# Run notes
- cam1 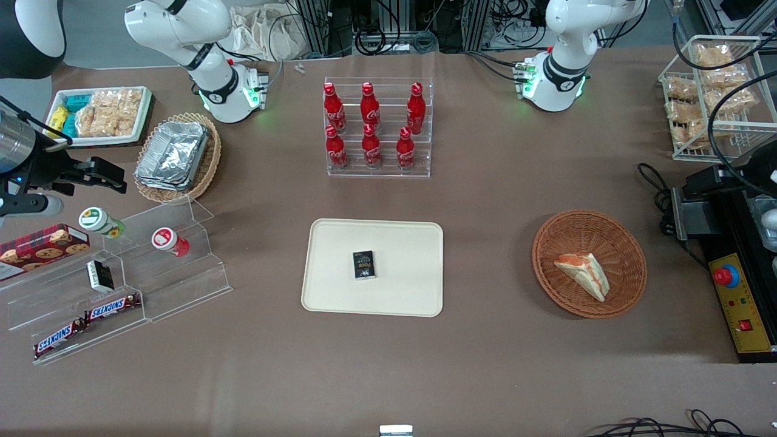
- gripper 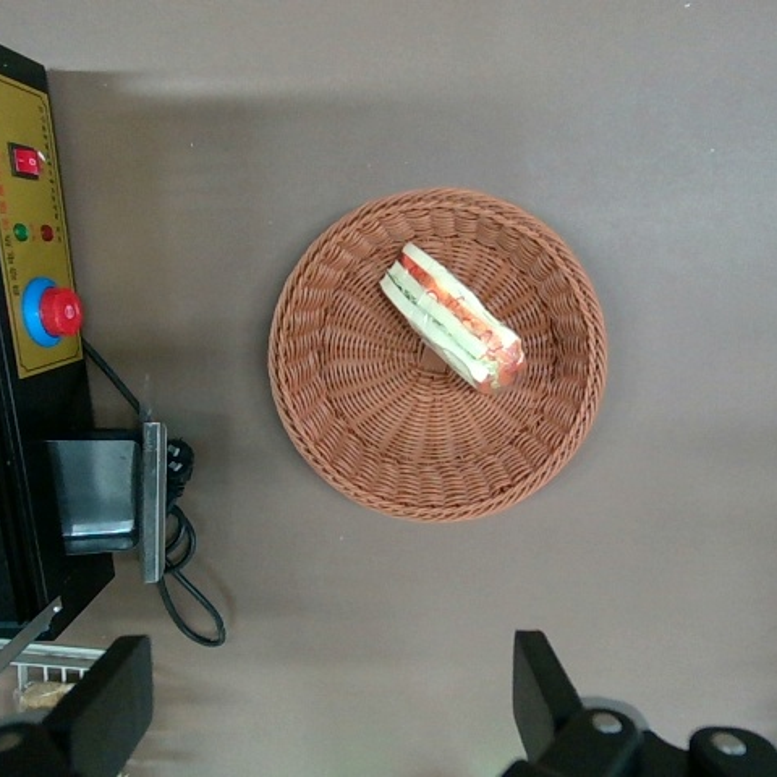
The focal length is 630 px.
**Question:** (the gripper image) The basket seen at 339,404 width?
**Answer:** 29.5 cm

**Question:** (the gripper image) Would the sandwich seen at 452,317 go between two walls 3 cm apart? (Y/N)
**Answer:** N

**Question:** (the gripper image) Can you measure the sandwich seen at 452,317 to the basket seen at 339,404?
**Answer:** 15.0 cm

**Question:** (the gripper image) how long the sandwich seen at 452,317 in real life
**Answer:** 14.4 cm

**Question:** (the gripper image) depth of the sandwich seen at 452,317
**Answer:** 50.7 cm

